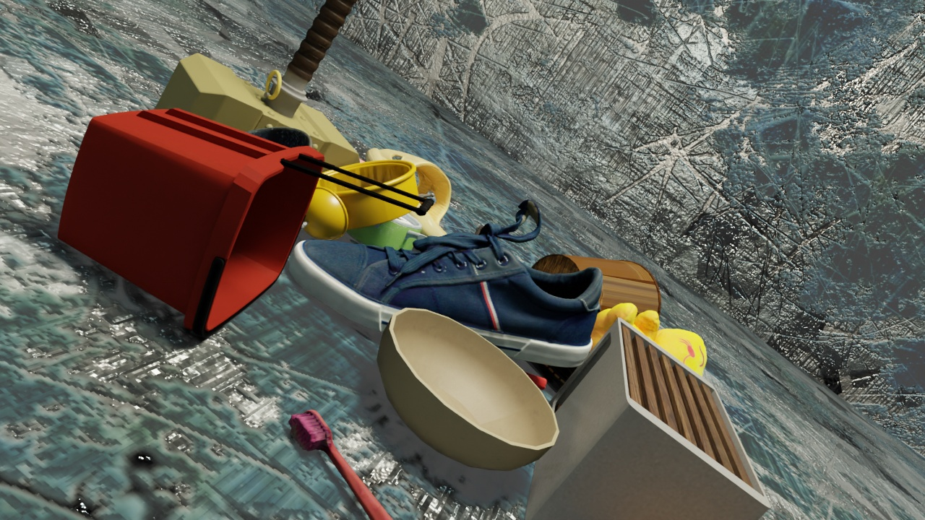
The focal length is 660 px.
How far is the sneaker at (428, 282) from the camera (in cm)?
60.4
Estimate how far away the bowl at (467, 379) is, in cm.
50.2
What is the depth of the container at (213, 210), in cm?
45.1
